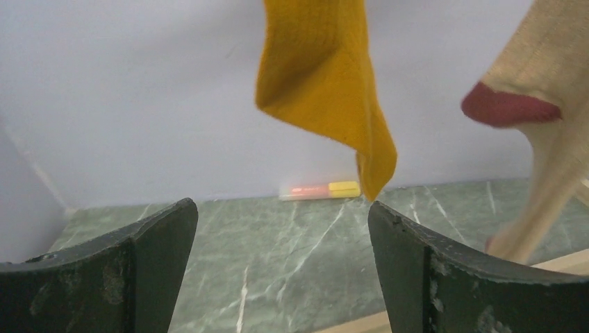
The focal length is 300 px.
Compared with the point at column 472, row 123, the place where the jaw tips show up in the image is lower.
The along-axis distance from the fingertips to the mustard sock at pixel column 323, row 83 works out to 52 mm.
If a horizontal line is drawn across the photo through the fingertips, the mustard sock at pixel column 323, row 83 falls above it.
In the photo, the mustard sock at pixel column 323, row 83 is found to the right of the gripper.
